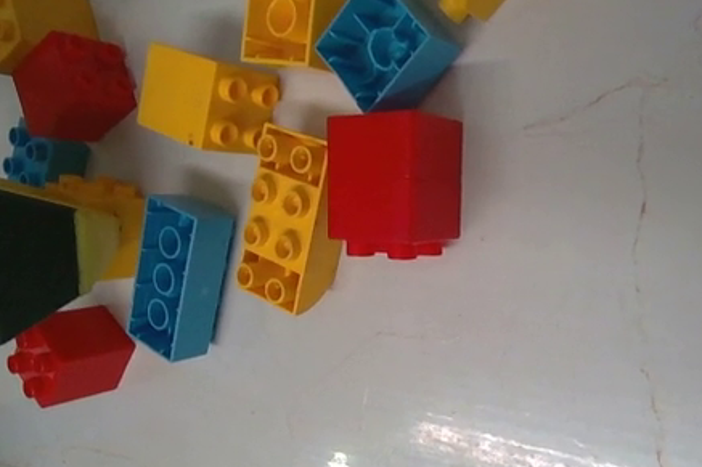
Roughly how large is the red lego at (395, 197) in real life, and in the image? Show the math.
Real size: about 4.4 cm
Opposite edges: (395, 111), (395, 259)
Apparent size = 259 - 111 = 148 px
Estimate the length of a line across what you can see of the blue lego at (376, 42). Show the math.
Real size: about 3.8 cm
Opposite edges: (340, 13), (433, 87)
Apparent size = sqrt((433 - 340)^2 + (87 - 13)^2) = 119 px
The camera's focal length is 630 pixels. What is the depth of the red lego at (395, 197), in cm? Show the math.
Depth = focal length * real size / apparent size = 630 * 4.4 / 148 = 18.7 cm
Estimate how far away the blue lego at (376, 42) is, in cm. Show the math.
Depth = focal length * real size / apparent size = 630 * 3.8 / 119 = 20.1 cm
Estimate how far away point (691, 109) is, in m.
0.170
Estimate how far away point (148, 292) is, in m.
0.271
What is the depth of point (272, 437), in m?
0.269
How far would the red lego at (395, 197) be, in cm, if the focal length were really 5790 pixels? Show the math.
Depth = focal length * real size / apparent size = 5790 * 4.4 / 148 = 172.1 cm
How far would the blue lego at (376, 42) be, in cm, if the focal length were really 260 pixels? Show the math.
Depth = focal length * real size / apparent size = 260 * 3.8 / 119 = 8.3 cm
